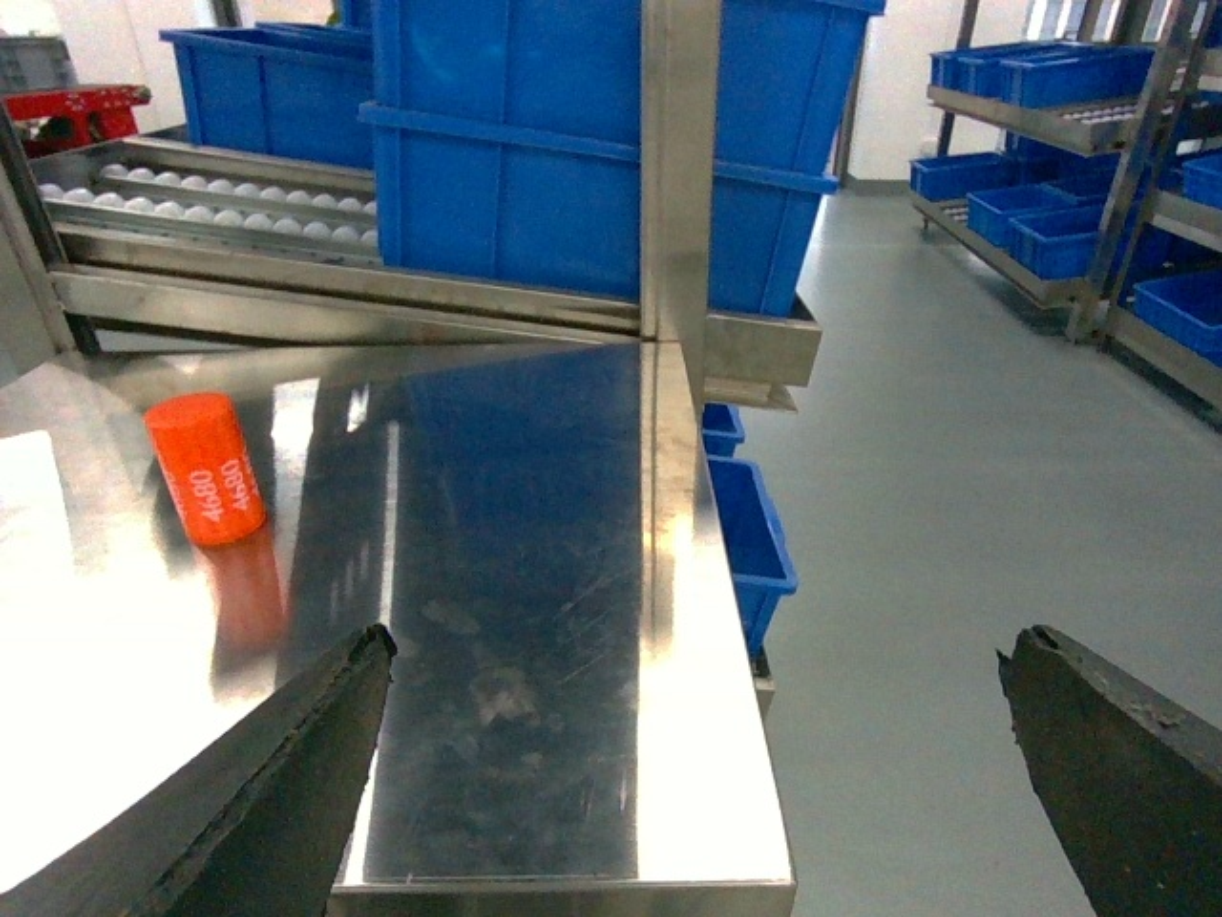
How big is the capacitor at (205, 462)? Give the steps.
True span ≈ 9.3 cm
Endpoints: (183, 396), (232, 542)
Apparent span = sqrt((232 - 183)^2 + (542 - 396)^2) = 154 px
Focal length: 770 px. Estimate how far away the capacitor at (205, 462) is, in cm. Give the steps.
Depth = focal length * true span / apparent span = 770 * 9.3 / 154 = 46.5 cm
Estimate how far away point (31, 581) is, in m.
0.44
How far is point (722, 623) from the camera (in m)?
0.41
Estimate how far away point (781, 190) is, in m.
0.78
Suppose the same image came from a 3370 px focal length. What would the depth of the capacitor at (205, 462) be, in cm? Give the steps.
Depth = focal length * true span / apparent span = 3370 * 9.3 / 154 = 203.5 cm
